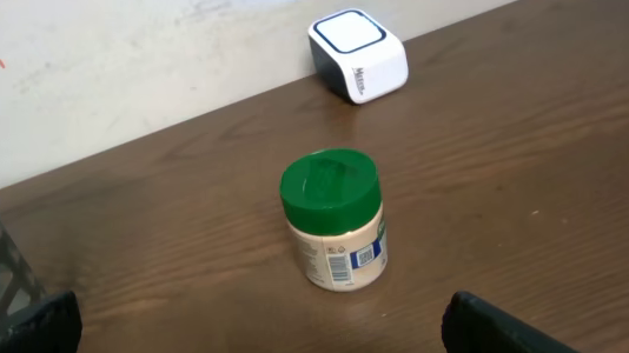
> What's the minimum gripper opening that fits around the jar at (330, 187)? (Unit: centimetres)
Best guess: 6.1 cm.
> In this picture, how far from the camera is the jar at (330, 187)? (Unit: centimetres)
Approximately 24.8 cm.
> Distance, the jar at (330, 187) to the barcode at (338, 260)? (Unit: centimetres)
Roughly 5.0 cm.
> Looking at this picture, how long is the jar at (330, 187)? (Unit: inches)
About 3.9 in, I think.
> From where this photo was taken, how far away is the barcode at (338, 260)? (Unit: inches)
10.1 in, roughly.
